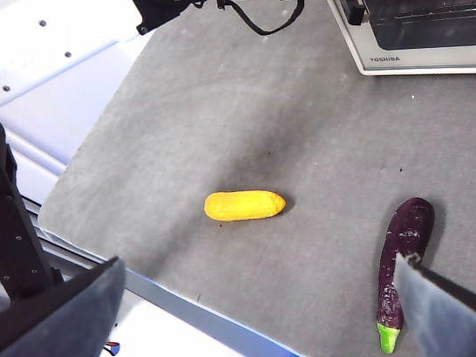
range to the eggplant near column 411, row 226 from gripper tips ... 13.3 inches
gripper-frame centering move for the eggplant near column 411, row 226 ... right 6.3 inches and down 4.8 inches
